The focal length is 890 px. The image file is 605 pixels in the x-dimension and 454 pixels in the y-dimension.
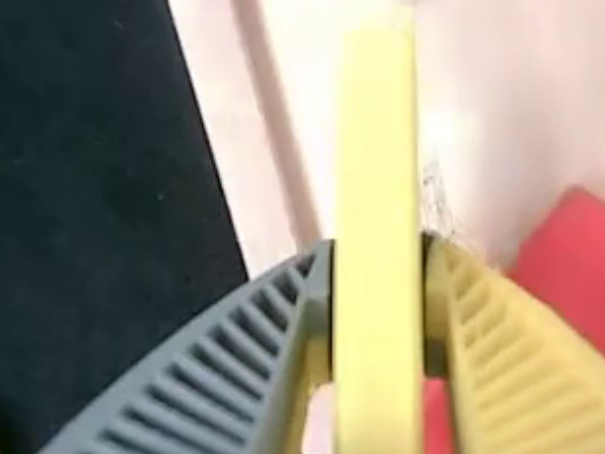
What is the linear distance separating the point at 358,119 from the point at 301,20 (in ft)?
0.194

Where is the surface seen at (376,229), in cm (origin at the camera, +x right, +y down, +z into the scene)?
(0.9, 0.0, 10.8)

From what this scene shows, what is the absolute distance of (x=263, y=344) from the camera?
0.357ft

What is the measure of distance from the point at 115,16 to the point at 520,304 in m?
0.096

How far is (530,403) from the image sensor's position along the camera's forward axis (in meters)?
0.096

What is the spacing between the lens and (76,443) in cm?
9.3

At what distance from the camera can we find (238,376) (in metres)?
0.102

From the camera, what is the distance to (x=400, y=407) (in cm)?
10.3

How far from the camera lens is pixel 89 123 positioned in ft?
0.568

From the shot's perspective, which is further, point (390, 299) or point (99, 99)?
point (99, 99)

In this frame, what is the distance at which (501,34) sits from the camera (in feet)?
0.528

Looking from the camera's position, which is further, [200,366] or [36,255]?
[36,255]

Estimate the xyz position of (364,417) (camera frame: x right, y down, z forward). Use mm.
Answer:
(7, 22, 104)

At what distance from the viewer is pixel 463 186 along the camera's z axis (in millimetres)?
170

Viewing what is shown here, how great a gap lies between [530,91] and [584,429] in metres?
0.088

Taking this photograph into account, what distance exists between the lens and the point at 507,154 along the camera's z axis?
0.550ft

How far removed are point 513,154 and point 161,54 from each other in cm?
6.9

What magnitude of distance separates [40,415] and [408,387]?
11.0 centimetres

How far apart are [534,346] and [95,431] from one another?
4.9 centimetres

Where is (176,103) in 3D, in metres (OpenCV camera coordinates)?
(-0.023, -0.023, 0.171)
